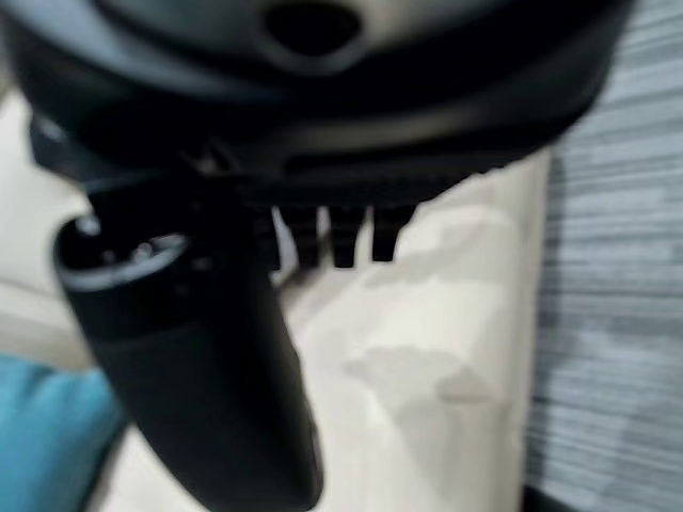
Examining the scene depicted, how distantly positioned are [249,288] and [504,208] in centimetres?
32.8

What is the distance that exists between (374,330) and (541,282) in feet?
1.56

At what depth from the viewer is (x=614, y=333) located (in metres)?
0.51

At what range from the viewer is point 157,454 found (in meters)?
0.08

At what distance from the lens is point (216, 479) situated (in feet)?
0.28

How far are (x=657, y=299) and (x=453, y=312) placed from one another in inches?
18.16

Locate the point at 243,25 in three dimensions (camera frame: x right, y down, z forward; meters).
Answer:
(-0.013, -0.032, 0.043)

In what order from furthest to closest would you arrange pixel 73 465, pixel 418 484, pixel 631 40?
1. pixel 631 40
2. pixel 73 465
3. pixel 418 484

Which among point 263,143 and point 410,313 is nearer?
point 263,143

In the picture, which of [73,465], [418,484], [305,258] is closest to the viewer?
[305,258]

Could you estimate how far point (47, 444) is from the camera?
340 millimetres

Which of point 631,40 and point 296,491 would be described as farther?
point 631,40

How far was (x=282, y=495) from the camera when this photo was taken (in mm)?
95

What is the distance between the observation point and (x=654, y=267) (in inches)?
20.61

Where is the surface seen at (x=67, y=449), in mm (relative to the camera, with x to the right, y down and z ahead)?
(-298, 200, 351)

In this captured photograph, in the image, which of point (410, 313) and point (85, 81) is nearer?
point (85, 81)

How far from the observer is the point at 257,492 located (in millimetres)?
92

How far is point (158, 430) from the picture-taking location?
0.257 ft

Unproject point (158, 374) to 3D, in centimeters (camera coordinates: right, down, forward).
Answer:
(-4.1, 2.4, 7.2)

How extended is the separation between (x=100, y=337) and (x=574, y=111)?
0.10 m

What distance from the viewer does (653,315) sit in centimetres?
49.7
